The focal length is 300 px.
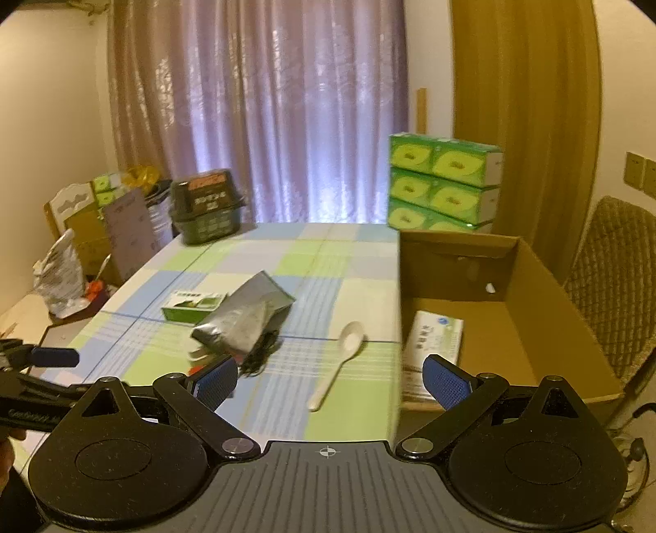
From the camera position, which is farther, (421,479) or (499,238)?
(499,238)

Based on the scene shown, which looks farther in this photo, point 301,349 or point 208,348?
point 301,349

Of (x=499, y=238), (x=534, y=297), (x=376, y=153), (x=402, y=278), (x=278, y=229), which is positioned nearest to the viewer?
(x=534, y=297)

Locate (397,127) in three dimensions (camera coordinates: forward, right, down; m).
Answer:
(1.374, 0.357, -0.790)

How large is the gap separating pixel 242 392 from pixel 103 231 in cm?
112.3

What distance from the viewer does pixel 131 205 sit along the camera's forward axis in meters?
1.211

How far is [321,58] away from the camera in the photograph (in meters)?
1.241

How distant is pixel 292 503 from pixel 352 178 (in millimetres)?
1650

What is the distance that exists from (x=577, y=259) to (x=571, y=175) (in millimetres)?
250

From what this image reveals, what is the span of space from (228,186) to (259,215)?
0.982 metres

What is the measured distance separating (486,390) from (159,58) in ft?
6.673

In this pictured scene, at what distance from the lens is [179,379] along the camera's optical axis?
0.084 metres

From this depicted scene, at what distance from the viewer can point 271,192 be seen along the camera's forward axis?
5.359 ft

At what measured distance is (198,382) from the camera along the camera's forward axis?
0.289 feet

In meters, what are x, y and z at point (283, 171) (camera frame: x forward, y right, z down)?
(1.570, -0.237, -0.609)

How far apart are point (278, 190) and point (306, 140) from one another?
316mm

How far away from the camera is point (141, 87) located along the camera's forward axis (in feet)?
4.344

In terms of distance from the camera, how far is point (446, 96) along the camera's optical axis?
66.7 cm

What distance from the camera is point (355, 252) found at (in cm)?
68.3

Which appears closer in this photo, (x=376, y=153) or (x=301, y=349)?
(x=301, y=349)

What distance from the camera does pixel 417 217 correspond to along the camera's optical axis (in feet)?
2.305

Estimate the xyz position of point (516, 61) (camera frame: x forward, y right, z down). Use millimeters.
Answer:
(516, 487, -574)

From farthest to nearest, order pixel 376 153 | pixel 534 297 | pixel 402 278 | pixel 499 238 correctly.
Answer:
pixel 376 153
pixel 402 278
pixel 499 238
pixel 534 297
